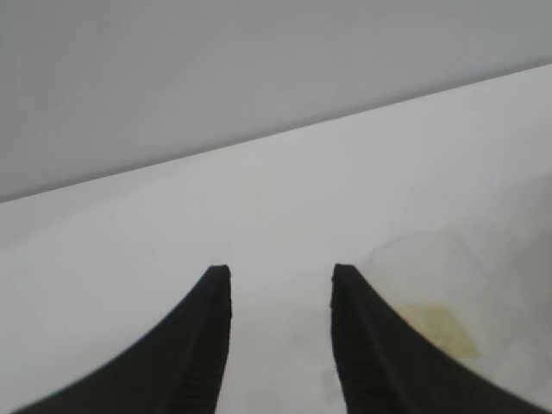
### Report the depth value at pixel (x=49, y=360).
Looks like 31.5 centimeters.

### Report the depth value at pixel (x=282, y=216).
Looks like 38.3 centimeters.

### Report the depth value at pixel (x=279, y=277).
Looks like 33.6 centimeters.

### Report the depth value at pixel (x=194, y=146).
Looks like 47.0 centimeters.

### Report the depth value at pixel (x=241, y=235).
Looks like 37.4 centimeters.

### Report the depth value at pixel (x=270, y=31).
Looks like 41.6 centimeters.

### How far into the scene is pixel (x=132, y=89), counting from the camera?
Looks like 41.2 centimeters.

